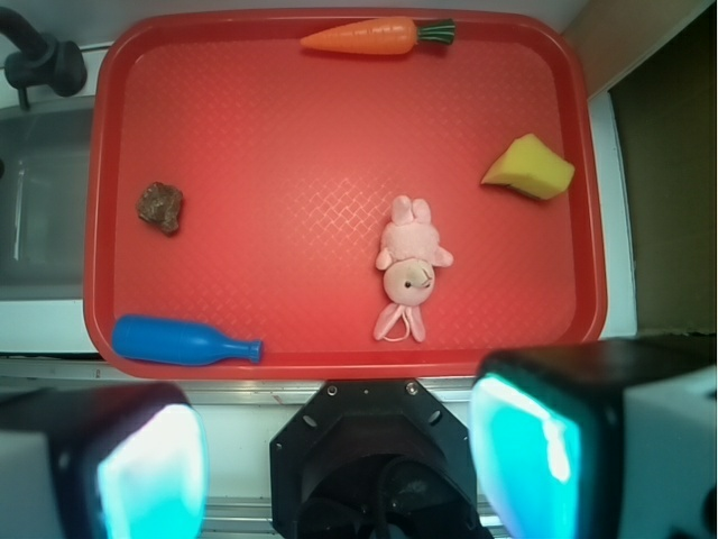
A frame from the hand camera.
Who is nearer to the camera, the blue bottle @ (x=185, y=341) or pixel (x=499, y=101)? Should be the blue bottle @ (x=185, y=341).
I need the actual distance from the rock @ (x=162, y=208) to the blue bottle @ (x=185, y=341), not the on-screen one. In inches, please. That's roughly 4.2 inches.
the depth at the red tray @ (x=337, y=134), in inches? I'd estimate 12.1 inches.
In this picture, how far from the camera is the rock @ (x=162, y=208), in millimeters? Around 287 millimeters.
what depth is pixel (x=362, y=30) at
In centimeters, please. It's 30.0 centimeters away.
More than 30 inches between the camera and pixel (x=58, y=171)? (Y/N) N
